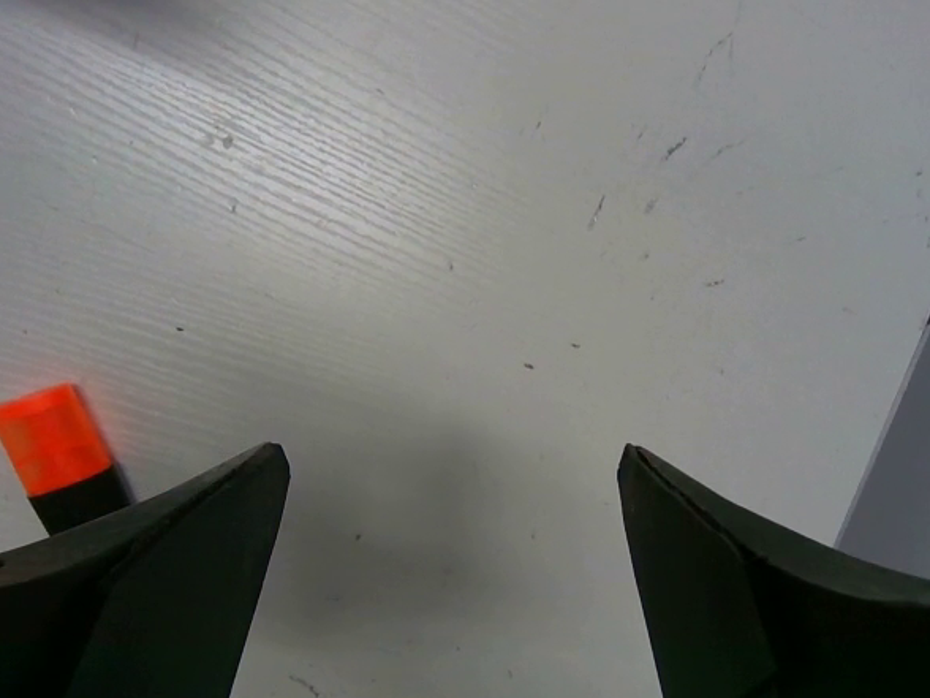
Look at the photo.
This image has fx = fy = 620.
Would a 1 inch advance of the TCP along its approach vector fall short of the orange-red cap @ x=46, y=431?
Yes
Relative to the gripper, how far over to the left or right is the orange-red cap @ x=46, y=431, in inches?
Left: 5 inches
